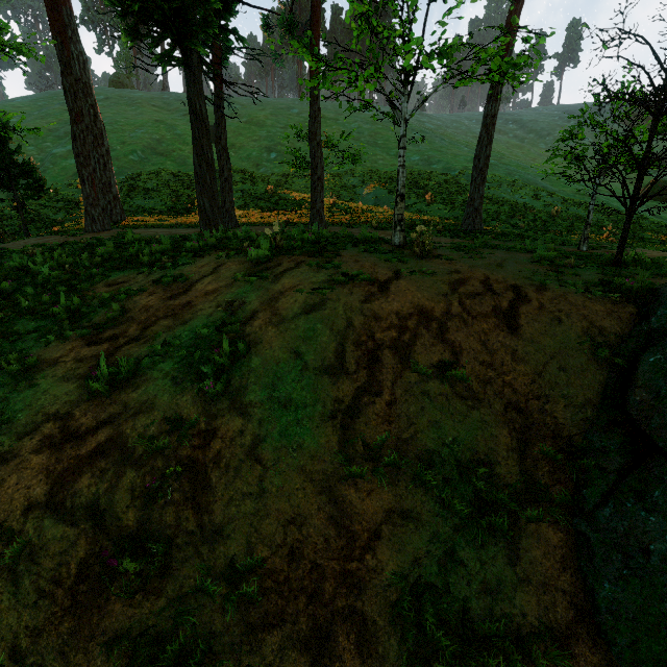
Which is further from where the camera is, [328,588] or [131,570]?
[328,588]

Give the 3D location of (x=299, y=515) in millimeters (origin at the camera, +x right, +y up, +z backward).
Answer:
(-418, -2243, -4113)

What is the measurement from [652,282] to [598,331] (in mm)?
2503

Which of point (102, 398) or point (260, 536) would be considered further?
point (102, 398)

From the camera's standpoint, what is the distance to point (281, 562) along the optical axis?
3949mm

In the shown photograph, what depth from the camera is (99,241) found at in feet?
42.4

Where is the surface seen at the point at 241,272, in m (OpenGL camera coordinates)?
(-1.97, 1.31, -7.14)

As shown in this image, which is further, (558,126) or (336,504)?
(558,126)

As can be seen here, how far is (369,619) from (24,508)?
413 cm

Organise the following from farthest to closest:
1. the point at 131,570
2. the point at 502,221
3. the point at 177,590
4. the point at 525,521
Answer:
the point at 502,221 > the point at 525,521 > the point at 177,590 > the point at 131,570

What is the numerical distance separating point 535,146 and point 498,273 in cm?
8429

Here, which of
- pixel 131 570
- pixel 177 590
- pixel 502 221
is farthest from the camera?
pixel 502 221

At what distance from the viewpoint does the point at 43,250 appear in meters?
12.2

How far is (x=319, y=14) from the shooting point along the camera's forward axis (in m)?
14.1

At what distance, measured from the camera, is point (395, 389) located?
15.6ft

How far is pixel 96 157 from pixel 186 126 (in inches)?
1313

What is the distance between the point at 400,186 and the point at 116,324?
7.74 meters

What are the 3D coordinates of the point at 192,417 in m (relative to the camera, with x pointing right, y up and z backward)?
(-1.87, -1.11, -4.41)

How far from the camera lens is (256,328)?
529cm

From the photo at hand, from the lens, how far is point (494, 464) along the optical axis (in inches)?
176

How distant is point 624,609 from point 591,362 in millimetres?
2959

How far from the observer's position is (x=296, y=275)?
6543mm

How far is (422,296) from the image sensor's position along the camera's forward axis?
576cm
